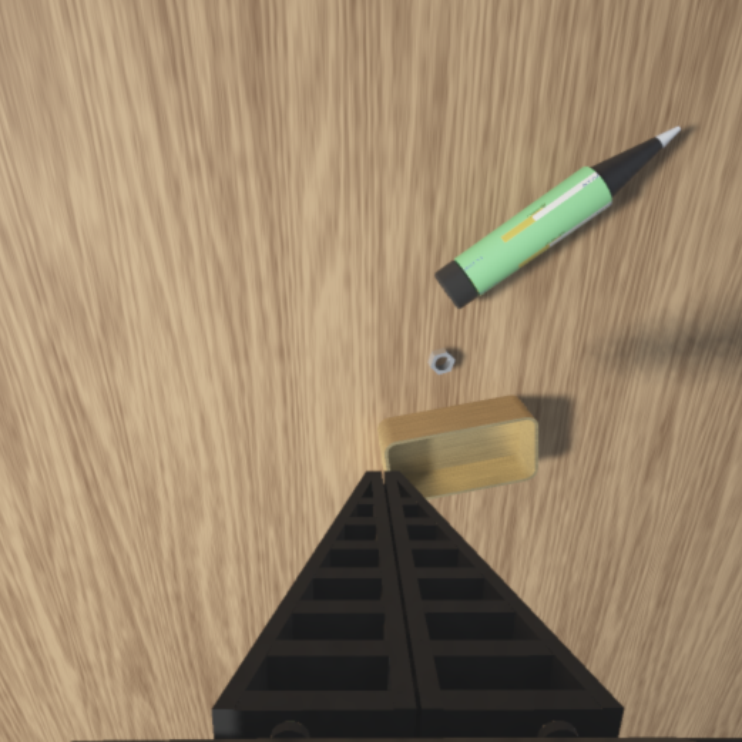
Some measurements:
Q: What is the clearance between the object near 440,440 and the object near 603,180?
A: ~5.2 centimetres
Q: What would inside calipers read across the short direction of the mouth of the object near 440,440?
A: ~3.2 centimetres
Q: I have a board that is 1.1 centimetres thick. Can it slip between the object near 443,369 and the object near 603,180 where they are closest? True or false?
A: True
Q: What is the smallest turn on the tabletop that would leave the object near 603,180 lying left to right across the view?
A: ~35°
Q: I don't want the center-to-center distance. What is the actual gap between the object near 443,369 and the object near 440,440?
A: ~2.1 centimetres
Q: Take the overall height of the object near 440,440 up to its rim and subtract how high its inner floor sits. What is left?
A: ~1.8 centimetres
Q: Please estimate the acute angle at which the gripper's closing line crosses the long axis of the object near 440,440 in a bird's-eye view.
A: ~9°
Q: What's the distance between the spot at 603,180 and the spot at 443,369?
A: ~9.6 centimetres
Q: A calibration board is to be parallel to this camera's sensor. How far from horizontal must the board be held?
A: ~28°
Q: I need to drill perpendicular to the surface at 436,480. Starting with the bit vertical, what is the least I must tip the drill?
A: ~90°
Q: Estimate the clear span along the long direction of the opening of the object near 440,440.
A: ~6.6 centimetres
